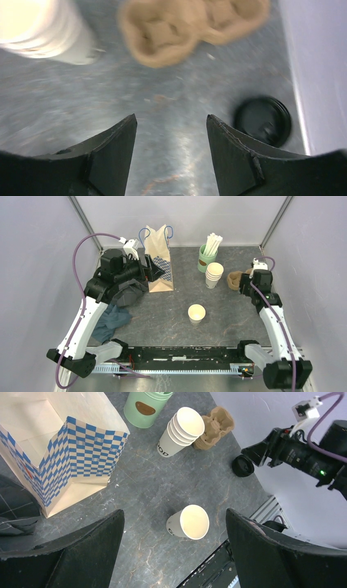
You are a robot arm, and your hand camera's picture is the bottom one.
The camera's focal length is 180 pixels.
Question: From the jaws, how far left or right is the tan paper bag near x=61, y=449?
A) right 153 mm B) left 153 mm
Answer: B)

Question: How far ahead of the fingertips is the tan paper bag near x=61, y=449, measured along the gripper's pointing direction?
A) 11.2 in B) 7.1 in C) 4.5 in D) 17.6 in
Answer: C)

